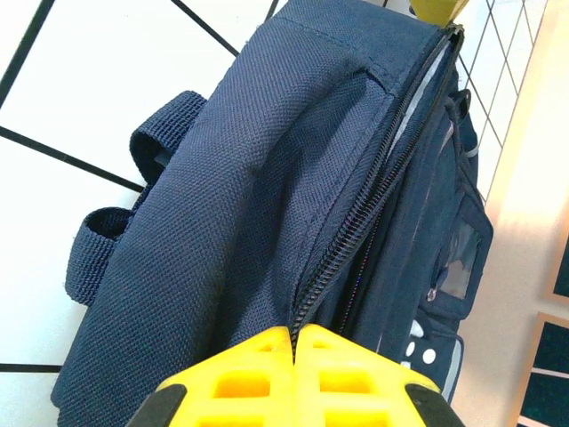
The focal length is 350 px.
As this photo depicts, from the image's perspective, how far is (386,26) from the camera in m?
0.140

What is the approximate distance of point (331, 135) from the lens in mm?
124

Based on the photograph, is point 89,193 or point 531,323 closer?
point 89,193

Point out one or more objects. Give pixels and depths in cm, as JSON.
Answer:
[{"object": "bag", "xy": [222, 222], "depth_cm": 10.4}]

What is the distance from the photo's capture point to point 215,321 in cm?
11.2

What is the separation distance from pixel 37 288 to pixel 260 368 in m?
0.146

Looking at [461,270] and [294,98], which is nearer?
[294,98]

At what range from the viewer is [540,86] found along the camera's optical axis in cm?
61.3

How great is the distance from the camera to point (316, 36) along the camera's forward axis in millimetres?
128

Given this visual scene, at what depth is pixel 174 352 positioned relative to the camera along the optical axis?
0.097 meters

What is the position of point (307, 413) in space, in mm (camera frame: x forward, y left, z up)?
(55, -4, -31)

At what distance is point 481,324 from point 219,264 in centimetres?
58.4

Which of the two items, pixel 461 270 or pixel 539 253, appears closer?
pixel 461 270

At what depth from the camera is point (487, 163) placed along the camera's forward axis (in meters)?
0.555

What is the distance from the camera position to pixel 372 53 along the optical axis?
132 mm

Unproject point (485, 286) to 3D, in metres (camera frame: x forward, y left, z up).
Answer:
(0.568, -0.329, -0.112)

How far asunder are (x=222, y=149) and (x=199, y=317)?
1.96 inches
